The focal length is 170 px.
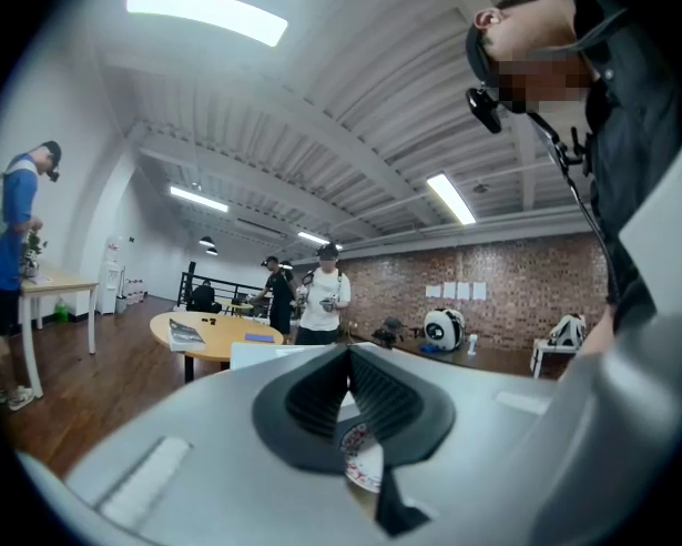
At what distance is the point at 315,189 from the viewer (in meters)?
2.823

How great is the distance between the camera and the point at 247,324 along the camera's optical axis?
1.414m

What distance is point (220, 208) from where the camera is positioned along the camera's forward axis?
262.9 cm

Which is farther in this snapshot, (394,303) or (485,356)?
(394,303)

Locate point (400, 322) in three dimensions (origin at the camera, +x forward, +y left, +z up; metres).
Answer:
(3.400, -1.275, -1.066)

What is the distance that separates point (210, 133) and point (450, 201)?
3.296 m

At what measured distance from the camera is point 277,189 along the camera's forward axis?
8.478 ft

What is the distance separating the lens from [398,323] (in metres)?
3.381

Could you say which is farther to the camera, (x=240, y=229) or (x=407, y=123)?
(x=240, y=229)

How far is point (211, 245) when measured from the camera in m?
3.970

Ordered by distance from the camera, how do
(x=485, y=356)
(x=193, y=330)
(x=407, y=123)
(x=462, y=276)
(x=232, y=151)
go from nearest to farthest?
(x=193, y=330)
(x=485, y=356)
(x=407, y=123)
(x=232, y=151)
(x=462, y=276)

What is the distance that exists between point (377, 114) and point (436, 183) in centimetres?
94.4

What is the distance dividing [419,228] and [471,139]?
2248 mm

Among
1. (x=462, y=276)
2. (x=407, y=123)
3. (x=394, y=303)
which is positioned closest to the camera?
(x=407, y=123)

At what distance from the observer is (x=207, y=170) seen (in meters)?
1.907

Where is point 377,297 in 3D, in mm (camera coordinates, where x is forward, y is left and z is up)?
(4049, -900, -620)

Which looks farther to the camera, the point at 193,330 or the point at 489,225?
the point at 489,225

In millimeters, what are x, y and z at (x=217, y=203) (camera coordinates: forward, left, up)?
(2550, 2290, 1259)

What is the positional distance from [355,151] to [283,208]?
259.9 cm

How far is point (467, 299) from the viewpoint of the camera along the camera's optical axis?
2471 mm

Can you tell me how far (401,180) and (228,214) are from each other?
160.27 inches

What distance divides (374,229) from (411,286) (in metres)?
1.680

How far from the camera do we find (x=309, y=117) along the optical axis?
124.2 cm
